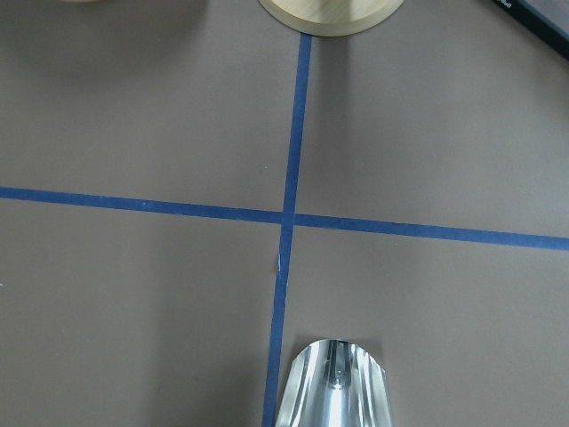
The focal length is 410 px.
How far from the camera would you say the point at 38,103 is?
36.4 centimetres

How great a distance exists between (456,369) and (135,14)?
0.41 metres

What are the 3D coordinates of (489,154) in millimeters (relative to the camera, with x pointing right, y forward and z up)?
(168, 339, 48)

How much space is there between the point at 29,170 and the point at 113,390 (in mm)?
203

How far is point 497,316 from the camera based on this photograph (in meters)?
0.33

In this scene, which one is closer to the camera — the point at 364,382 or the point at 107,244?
the point at 364,382

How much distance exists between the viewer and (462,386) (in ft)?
1.08

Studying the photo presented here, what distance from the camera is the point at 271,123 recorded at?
35.1 centimetres

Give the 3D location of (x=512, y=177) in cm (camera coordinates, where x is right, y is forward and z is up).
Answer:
(18.6, 33.7, 2.8)

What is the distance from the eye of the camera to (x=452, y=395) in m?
0.33

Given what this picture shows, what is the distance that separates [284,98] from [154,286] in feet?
0.64

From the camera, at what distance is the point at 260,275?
1.128ft

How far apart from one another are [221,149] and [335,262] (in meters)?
0.14

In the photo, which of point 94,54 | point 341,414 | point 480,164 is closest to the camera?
point 341,414

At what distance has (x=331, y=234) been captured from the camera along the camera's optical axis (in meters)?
0.34

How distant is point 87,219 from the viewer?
0.35 metres

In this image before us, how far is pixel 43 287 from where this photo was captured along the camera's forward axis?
354 millimetres

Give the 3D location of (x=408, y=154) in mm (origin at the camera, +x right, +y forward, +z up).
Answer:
(102, 343, 48)

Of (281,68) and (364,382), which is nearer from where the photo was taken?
(364,382)

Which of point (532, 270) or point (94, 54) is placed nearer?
point (532, 270)

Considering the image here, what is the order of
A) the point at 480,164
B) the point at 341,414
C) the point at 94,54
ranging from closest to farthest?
the point at 341,414, the point at 480,164, the point at 94,54

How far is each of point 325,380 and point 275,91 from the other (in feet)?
0.79

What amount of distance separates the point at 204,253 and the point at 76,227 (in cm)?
11.5
